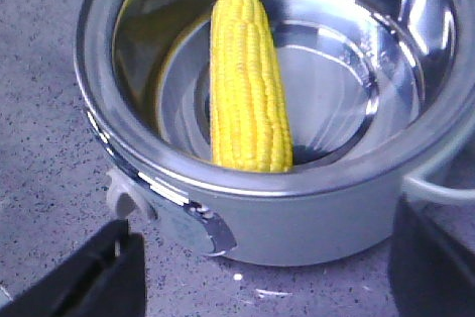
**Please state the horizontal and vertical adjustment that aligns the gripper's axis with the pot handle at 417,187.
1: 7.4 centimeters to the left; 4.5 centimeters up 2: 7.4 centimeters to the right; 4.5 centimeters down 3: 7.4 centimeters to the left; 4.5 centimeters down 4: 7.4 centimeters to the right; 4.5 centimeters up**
2

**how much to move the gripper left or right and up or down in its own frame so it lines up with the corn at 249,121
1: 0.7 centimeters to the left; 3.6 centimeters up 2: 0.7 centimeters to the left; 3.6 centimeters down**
2

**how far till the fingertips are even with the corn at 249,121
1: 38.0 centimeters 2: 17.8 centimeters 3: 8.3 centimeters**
2

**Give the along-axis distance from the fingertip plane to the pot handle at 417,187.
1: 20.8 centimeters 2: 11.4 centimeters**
2

